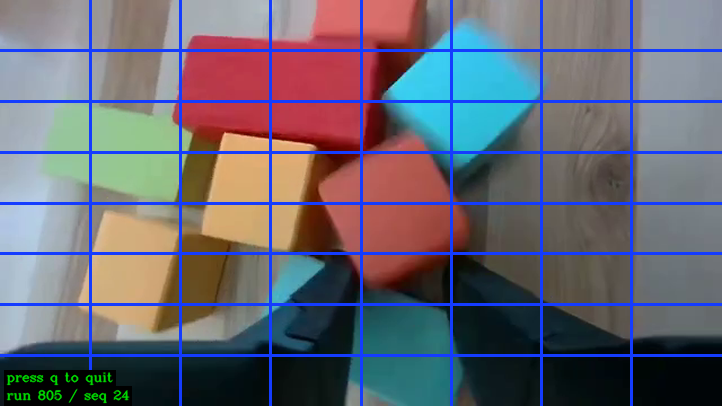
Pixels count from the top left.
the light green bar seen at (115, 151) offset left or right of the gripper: Left: 9 centimeters.
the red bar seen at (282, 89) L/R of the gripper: Left.
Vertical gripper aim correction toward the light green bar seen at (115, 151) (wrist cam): Up.
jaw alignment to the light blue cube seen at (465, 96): Right: 1 centimeter, up: 5 centimeters.
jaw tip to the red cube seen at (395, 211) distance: 3 centimeters.
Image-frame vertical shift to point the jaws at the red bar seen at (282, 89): Up.
